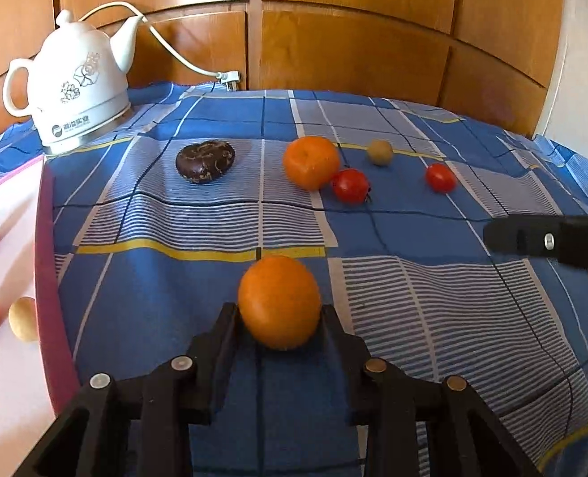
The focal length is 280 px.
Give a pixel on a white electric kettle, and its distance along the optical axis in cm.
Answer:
[74,81], 20.3 cm

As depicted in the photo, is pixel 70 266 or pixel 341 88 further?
pixel 341 88

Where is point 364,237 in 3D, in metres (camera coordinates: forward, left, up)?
(0.172, -0.045, 0.001)

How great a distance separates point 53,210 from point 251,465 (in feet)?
0.772

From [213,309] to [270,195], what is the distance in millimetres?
97

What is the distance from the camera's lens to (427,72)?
1.394ft

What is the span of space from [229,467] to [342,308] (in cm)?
8.8

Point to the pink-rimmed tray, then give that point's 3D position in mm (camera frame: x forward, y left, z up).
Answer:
(49, 269), at (114, 143, -18)

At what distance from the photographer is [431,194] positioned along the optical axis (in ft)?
0.734

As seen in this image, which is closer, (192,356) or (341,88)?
(192,356)

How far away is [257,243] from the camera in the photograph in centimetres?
15.7

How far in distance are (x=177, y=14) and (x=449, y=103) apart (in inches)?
21.91

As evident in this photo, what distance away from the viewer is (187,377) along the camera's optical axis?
68 mm

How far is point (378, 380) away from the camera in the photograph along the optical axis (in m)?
0.069

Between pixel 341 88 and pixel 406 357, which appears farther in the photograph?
pixel 341 88

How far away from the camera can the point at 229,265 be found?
0.144 metres

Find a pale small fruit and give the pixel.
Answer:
[23,319]

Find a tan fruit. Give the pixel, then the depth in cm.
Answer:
(380,152), 23.9 cm

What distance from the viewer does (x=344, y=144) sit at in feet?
0.897

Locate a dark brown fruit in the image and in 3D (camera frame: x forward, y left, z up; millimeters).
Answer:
[206, 161], at (184, 62, 55)

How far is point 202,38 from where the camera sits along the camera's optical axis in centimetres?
35.5

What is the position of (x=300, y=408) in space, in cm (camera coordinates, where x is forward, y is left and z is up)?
(9.3, -0.4, -6.6)
